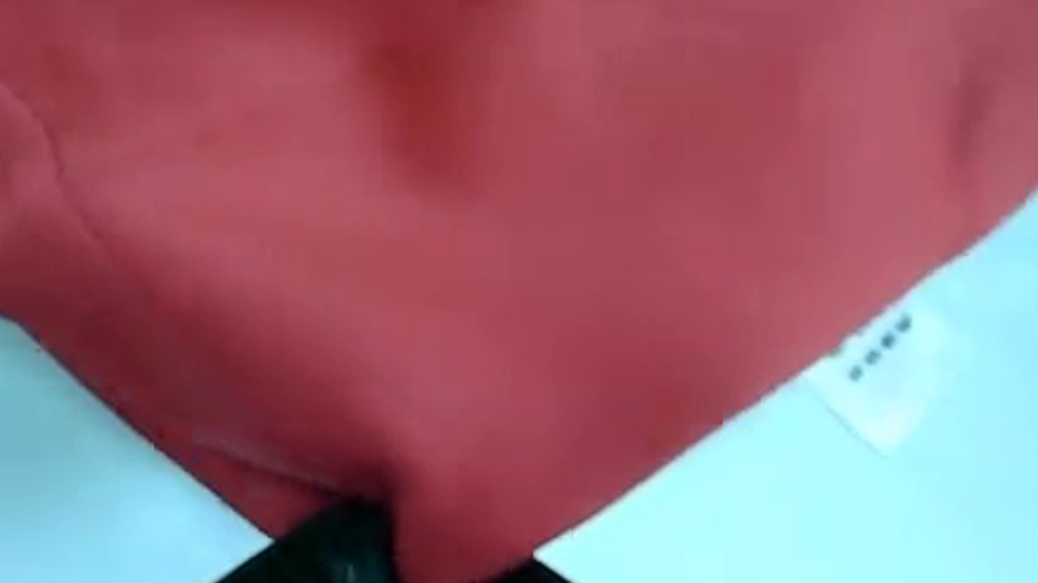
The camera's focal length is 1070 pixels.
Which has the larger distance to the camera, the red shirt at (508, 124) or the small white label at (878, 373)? The small white label
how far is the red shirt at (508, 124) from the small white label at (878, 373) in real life 2.5 inches
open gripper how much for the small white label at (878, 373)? 0.7 inches
